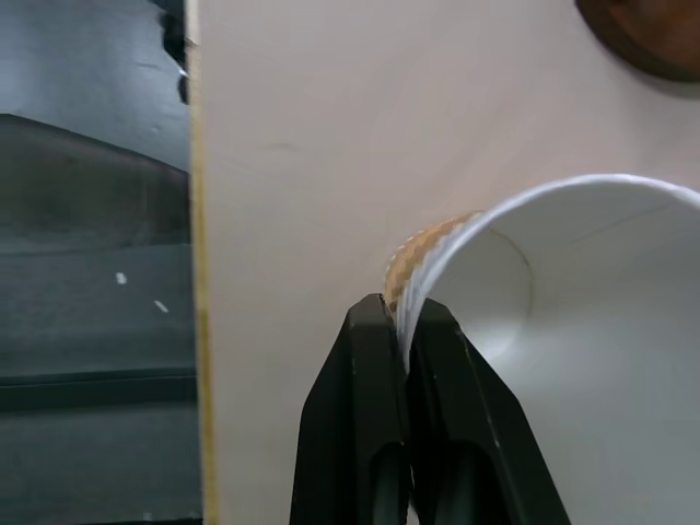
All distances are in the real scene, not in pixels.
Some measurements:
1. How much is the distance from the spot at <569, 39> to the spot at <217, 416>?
It's about 18.9cm.
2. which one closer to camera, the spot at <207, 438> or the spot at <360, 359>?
The spot at <360, 359> is nearer.
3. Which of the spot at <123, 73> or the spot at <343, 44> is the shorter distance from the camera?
It looks like the spot at <343, 44> is nearer.
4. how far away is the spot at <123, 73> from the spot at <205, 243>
~82.5cm
